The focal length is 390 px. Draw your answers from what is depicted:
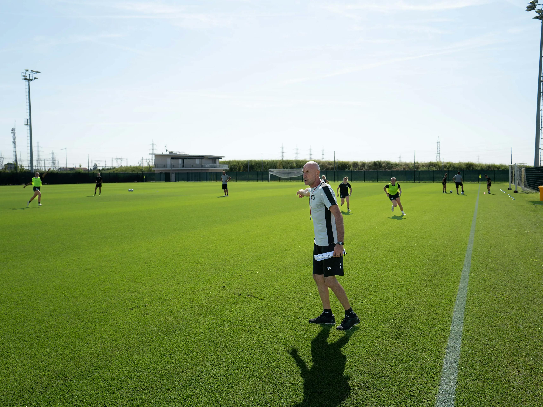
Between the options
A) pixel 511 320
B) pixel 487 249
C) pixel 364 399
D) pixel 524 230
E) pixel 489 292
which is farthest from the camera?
pixel 524 230

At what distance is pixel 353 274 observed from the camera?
6901 millimetres

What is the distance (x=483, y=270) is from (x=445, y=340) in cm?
354

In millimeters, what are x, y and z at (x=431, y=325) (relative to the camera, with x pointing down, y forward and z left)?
(1476, 4661, -1928)

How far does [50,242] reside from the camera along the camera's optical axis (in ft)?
34.5

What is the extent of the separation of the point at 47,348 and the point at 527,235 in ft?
38.5

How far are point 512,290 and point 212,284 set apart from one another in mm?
4701

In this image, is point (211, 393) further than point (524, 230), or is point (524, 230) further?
point (524, 230)

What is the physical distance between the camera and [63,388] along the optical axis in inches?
140

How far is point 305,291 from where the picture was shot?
19.8 feet

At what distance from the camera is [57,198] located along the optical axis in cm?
2685

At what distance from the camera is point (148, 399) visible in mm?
3346

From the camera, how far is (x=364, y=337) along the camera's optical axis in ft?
14.4

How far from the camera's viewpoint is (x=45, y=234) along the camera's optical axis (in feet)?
38.4

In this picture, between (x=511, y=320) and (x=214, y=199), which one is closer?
(x=511, y=320)

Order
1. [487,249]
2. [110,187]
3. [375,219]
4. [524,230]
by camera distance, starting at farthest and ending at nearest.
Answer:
[110,187], [375,219], [524,230], [487,249]

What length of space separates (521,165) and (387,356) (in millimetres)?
51546

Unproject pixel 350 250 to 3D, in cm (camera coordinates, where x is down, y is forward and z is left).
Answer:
(109, 901, -182)

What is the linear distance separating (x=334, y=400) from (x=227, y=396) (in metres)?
0.90

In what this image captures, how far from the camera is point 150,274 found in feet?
23.6

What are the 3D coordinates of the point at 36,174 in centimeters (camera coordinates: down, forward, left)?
(-152, 2116, 1239)

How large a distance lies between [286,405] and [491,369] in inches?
79.3

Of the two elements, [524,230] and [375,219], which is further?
[375,219]
